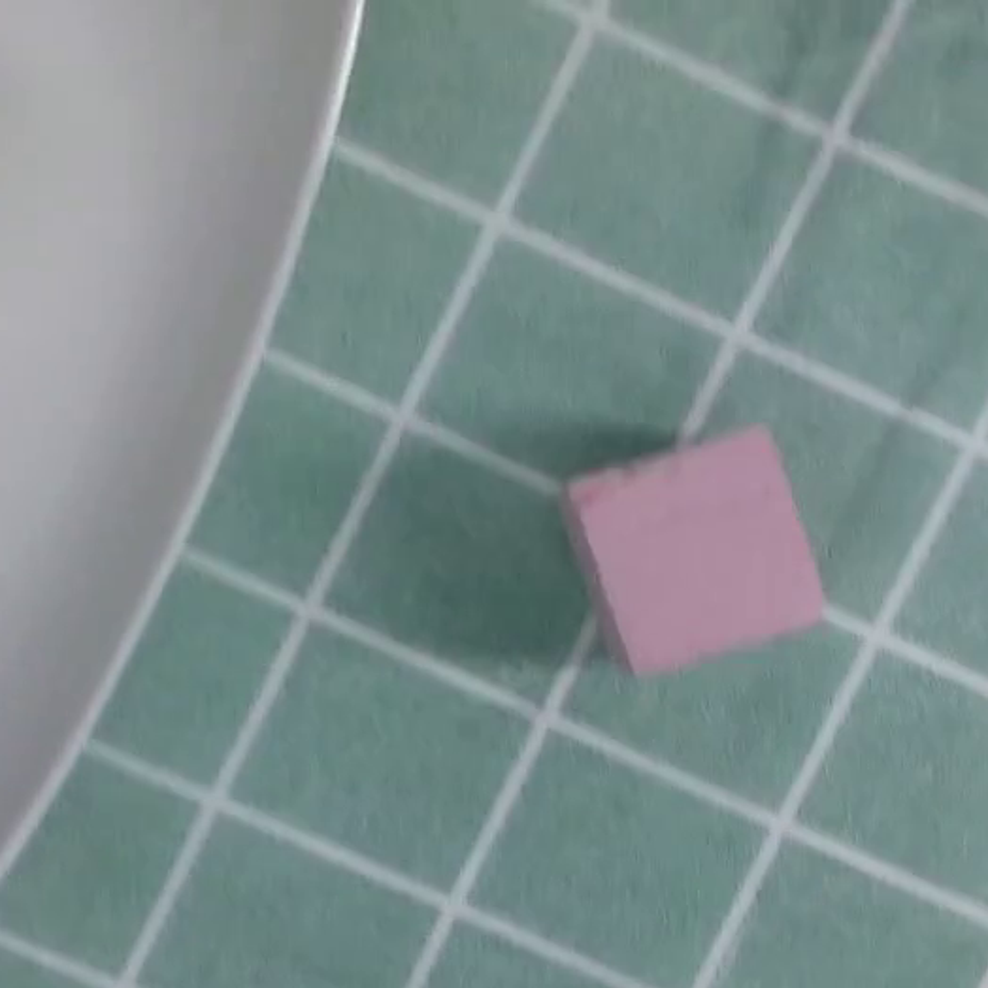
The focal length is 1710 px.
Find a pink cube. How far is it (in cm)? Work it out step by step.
Location: (681, 521)
Edges: (592, 584), (797, 520)
Apparent size = √((797 - 592)² + (584 - 520)²) = 215 px
Physical size ≈ 3.6 cm
Distance = focal length × physical size / apparent size = 1710 × 3.6 / 215 = 28.6 cm
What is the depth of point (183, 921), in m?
0.325
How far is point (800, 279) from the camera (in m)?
0.321
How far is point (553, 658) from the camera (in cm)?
32.4
